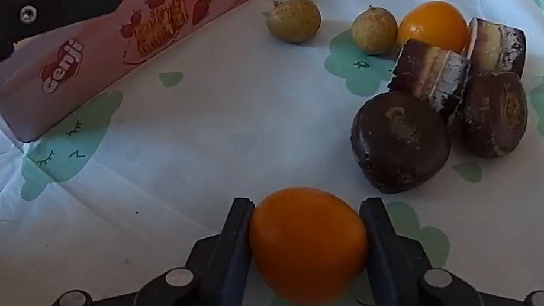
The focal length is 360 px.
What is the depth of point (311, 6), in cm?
19.4
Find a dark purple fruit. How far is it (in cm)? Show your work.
Location: (400, 138)
Edge pixels: (375, 97), (423, 182)
Apparent size = √((423 − 375)² + (182 − 97)²) = 98 px
Actual size ≈ 3.7 cm
Distance = focal length × actual size / apparent size = 360 × 3.7 / 98 = 13.6 cm
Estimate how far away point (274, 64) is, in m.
0.190
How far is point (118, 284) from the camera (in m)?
0.107
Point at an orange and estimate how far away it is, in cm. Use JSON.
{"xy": [308, 237], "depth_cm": 9.2}
